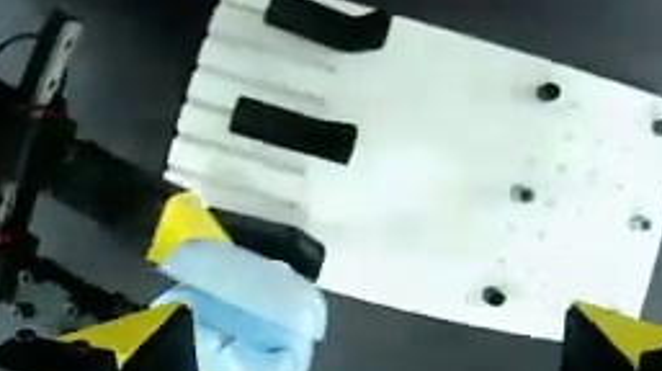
Side to side, the width of the white board is about 6.2 inches.
The z-distance from the camera to the white board is 11.9 inches.
